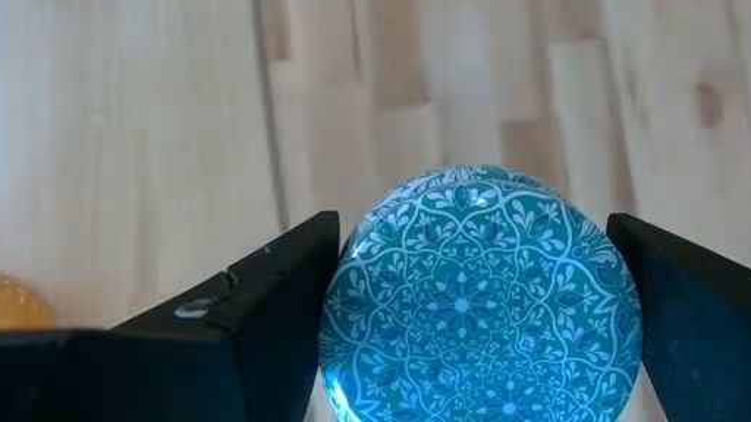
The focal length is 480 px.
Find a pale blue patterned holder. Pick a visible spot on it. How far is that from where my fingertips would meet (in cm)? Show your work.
Where the fingertips would meet: at (478, 246), depth ≈ 11.0 cm
Pale blue patterned holder: at (481, 328), depth ≈ 8.2 cm
Ahead = object depth - fingertip depth = 8.2 - 11.0 = -2.8 cm
Right of the fingertips ≈ -0.2 cm
Down from the fingertips ≈ 1.0 cm
Straight-line distance = √(ahead² + right² + down²) = √((-2.8)² + (-0.2)² + 1.0²) = 3.0 cm
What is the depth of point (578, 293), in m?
0.08
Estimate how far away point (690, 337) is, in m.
0.08
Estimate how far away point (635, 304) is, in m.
0.09
